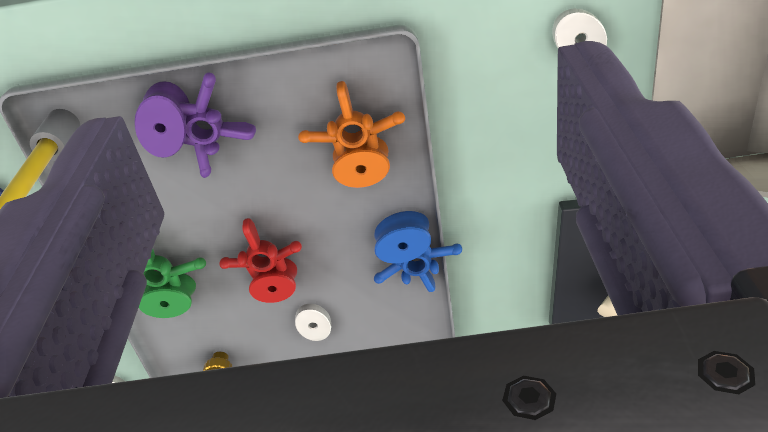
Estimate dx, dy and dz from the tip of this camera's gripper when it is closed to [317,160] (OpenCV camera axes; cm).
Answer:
(-4.5, -2.6, 38.5)

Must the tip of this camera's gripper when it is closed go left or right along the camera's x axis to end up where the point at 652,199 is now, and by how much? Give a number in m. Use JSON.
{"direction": "right", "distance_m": 0.048}

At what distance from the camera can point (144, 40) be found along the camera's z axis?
475mm

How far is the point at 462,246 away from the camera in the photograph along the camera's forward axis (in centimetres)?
60.4

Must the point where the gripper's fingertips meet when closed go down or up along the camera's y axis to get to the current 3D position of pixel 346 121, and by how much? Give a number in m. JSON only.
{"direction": "up", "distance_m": 0.052}

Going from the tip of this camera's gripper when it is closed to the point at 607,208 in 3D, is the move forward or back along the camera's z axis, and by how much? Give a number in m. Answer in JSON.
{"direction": "back", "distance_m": 0.031}

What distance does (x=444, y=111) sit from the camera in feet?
1.706

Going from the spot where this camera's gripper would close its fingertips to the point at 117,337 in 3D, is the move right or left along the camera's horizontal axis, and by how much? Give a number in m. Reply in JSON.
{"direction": "left", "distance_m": 0.041}

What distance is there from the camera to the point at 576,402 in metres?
0.060

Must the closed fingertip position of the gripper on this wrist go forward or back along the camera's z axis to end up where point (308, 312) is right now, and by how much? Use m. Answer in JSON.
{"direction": "forward", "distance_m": 0.476}

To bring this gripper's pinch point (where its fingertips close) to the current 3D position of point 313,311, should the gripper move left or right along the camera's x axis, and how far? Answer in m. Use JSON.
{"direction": "left", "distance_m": 0.058}

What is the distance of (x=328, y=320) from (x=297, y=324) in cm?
3.0

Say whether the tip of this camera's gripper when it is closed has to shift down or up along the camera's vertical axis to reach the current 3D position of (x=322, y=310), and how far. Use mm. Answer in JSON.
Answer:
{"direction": "down", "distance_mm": 108}

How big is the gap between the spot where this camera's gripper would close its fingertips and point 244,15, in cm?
35.0

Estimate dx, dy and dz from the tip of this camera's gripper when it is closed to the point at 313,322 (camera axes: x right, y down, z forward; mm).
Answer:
(-59, 120, 484)

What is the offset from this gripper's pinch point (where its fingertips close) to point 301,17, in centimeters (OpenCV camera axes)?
(-5.0, -12.2, 31.8)

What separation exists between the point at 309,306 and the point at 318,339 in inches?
1.65

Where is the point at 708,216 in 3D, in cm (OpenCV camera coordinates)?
(4.4, 0.0, 9.0)

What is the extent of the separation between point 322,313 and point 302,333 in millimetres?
33

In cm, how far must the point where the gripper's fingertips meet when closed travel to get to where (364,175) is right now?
36.5
